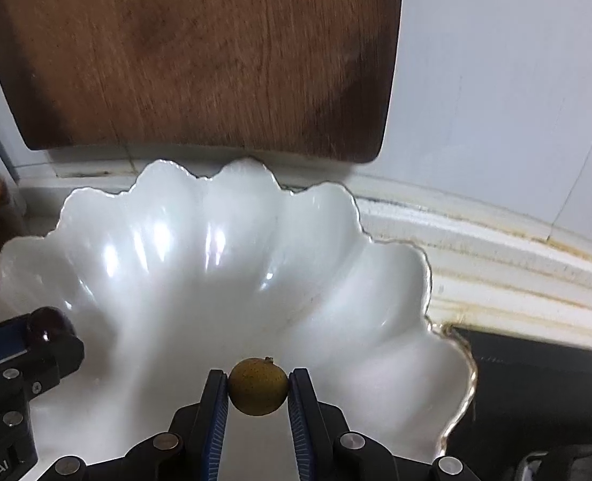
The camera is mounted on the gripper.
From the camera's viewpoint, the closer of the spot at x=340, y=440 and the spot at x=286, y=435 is the spot at x=340, y=440.
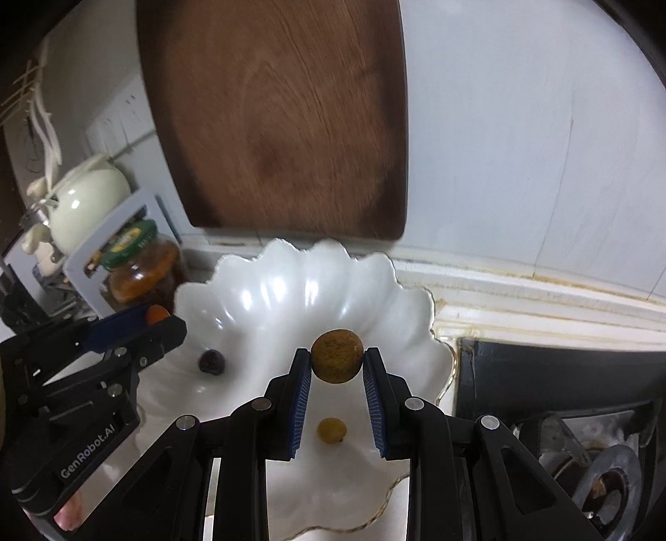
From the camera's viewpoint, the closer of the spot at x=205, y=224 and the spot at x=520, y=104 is the spot at x=520, y=104.
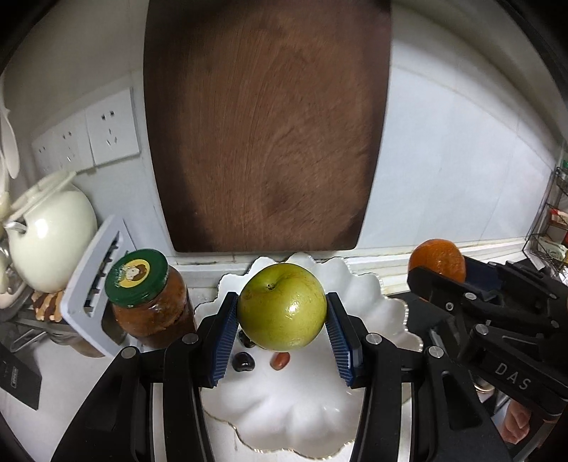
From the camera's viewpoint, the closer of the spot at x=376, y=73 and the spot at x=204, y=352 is the spot at x=204, y=352.
